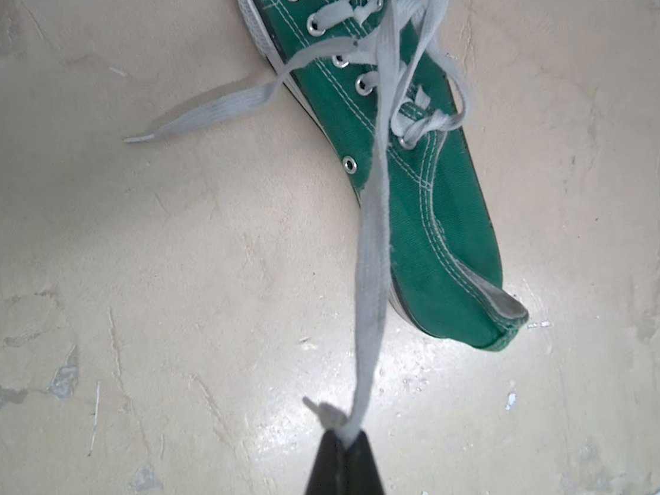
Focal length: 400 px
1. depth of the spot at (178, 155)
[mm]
223
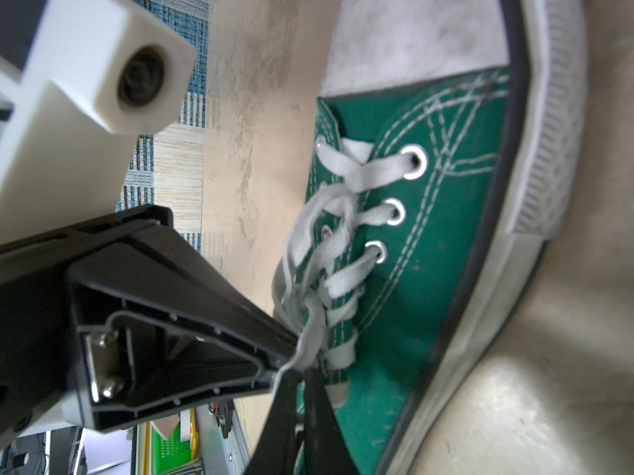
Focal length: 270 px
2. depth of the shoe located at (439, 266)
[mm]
83
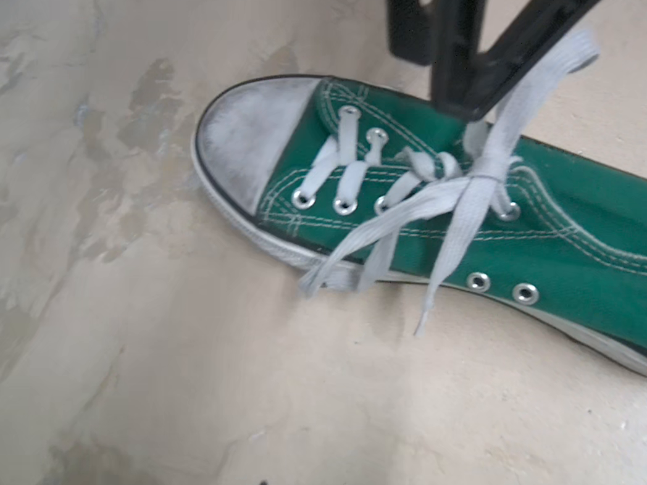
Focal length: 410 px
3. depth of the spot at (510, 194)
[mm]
137
